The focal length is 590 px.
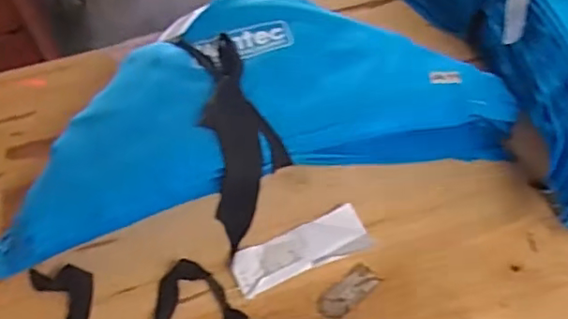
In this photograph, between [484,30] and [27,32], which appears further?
[27,32]

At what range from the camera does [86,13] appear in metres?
2.24

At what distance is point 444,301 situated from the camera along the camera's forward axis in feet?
2.01

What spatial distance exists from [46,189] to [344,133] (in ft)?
1.13

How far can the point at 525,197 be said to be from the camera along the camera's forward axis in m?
0.68

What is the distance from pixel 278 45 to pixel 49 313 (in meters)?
0.41

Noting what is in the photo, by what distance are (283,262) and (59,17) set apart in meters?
1.81

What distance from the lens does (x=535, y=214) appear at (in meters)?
0.66

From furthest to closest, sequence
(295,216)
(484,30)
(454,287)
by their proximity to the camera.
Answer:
(484,30)
(295,216)
(454,287)

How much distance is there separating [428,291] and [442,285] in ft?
0.05

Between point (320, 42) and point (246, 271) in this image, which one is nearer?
point (246, 271)

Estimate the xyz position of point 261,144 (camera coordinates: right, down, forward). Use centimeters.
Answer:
(-2.5, -1.7, 67.5)

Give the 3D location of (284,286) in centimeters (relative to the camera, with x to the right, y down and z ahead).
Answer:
(0.1, 13.7, 63.1)

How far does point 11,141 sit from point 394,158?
20.39 inches

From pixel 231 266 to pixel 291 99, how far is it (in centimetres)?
20.6

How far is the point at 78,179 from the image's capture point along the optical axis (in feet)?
2.18

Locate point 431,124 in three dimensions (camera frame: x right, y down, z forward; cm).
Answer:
(17.5, -4.2, 69.4)

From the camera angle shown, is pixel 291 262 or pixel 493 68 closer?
pixel 291 262

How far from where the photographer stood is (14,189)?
0.75 m

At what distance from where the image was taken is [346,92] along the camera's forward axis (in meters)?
0.70

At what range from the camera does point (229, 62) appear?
720 millimetres

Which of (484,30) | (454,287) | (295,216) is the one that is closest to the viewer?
(454,287)

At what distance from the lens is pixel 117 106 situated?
0.69 meters
